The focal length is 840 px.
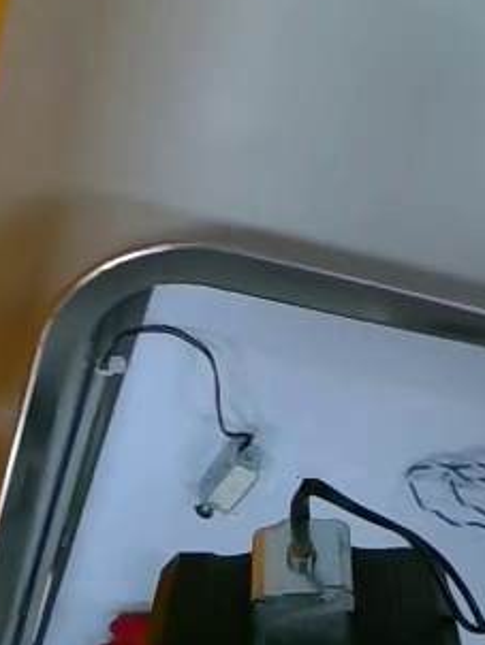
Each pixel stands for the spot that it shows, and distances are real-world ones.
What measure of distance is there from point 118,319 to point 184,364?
0.028 metres

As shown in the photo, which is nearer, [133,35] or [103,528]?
[133,35]

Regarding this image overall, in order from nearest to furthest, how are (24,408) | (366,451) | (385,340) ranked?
(24,408) → (385,340) → (366,451)

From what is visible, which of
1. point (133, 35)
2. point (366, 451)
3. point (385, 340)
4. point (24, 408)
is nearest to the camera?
point (133, 35)

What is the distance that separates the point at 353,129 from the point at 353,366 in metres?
0.078

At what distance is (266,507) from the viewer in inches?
11.76

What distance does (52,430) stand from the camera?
24.3cm

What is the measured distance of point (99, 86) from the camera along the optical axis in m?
0.222

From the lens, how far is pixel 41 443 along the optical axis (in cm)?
24.4

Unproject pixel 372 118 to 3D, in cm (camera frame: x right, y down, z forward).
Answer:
(3.7, -5.8, 23.1)

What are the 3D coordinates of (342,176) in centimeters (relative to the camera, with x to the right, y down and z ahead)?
(2.9, -4.2, 24.0)

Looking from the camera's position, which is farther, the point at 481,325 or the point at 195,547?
the point at 195,547

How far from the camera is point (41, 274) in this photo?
249 millimetres

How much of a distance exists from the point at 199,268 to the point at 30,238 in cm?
5.6

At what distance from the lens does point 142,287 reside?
220mm

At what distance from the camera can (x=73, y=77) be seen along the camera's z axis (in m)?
0.220

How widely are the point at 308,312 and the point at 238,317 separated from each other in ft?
0.070

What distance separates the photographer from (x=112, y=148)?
23.1cm

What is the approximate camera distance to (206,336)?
260mm

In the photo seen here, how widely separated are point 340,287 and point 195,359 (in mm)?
60

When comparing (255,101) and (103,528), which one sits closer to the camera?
(255,101)

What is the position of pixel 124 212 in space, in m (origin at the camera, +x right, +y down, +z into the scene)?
(-0.033, -0.032, 0.241)

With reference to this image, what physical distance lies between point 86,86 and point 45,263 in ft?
0.179
